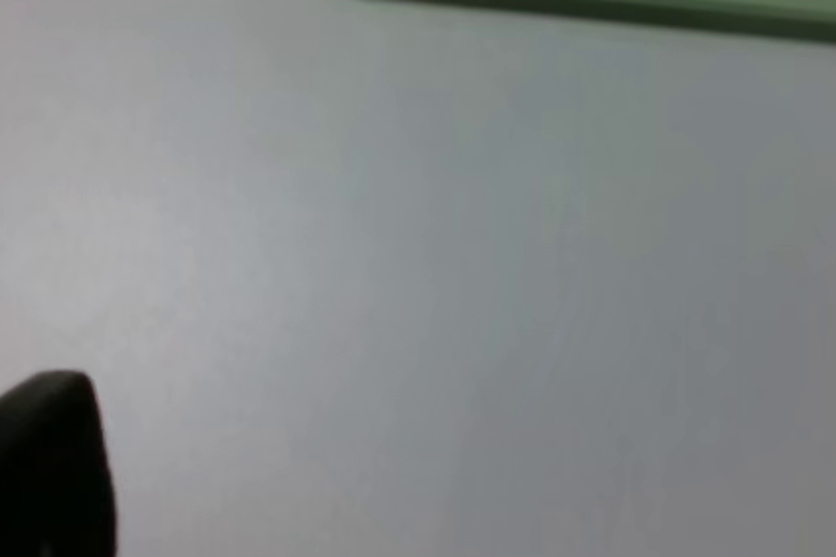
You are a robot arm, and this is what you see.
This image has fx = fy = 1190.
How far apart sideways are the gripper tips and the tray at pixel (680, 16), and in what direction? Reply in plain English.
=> Looks like 3.9 centimeters right.
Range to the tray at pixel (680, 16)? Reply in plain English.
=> Estimated at 37.8 centimeters.
